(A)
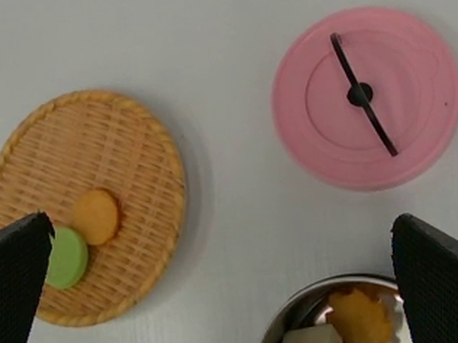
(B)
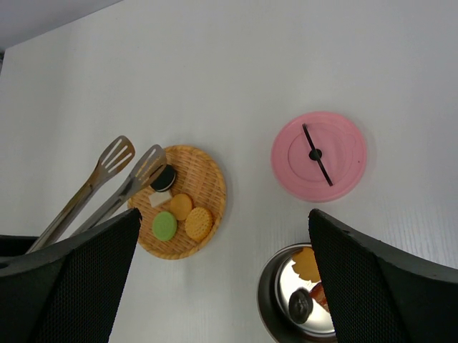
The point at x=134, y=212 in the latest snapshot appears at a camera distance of 14.5 centimeters.
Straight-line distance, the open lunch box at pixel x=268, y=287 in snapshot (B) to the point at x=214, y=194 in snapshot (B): 14.8 centimeters.
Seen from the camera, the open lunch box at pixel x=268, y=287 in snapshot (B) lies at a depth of 34.4 centimeters.
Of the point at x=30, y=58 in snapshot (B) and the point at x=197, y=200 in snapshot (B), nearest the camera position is the point at x=197, y=200 in snapshot (B).
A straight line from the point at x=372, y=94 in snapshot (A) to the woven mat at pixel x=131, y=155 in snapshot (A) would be 18.3 centimeters long.
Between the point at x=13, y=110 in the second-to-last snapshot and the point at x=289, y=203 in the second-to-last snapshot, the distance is 26.2 centimeters.
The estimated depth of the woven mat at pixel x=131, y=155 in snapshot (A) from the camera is 43.0 centimeters.
